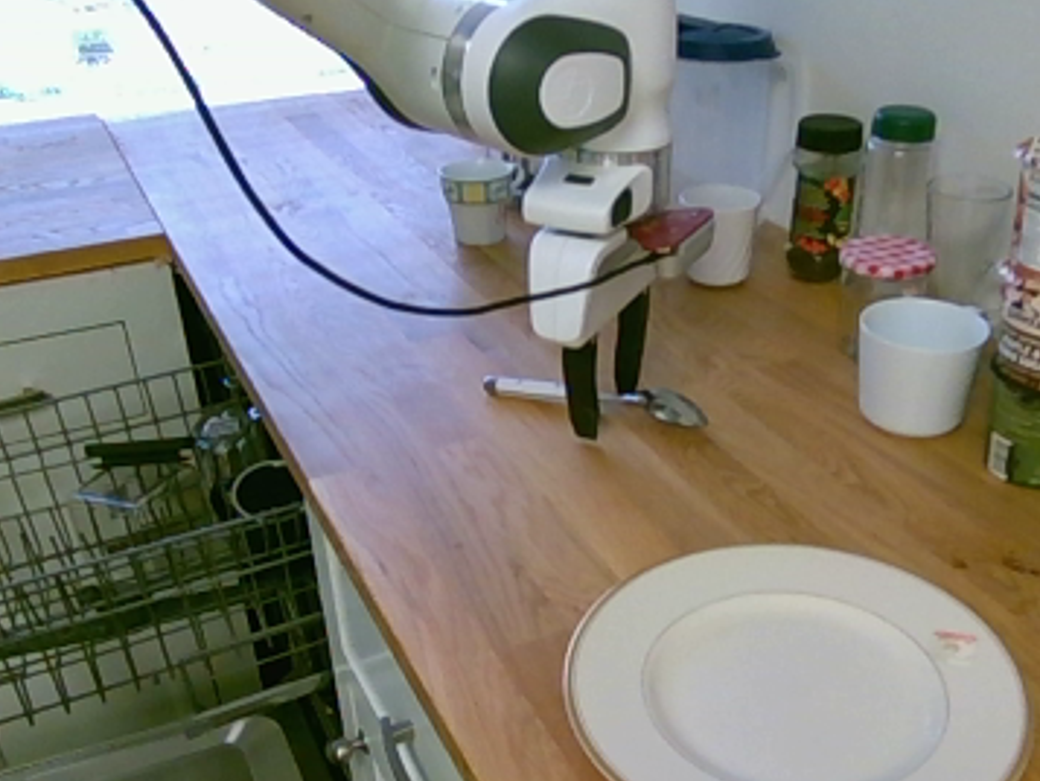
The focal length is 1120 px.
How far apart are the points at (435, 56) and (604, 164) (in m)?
0.134
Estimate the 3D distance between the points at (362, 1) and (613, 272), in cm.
24.4
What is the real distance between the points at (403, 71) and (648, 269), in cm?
24.4
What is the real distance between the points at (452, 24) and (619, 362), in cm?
31.9
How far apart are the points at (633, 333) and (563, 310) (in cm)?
15.6
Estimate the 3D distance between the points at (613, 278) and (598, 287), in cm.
2.6
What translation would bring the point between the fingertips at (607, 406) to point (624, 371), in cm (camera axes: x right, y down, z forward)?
1.5, -3.1, 2.5
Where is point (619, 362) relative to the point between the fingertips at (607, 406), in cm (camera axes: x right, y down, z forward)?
1.0, -3.9, 2.3
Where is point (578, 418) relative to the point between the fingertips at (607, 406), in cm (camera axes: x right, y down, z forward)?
-2.2, 1.3, -4.4
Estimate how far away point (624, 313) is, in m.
0.914
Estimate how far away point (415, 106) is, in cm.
74.3
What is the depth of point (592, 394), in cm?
85.1
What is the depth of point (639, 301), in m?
0.903
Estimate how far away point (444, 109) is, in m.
0.719
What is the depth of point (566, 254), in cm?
75.9
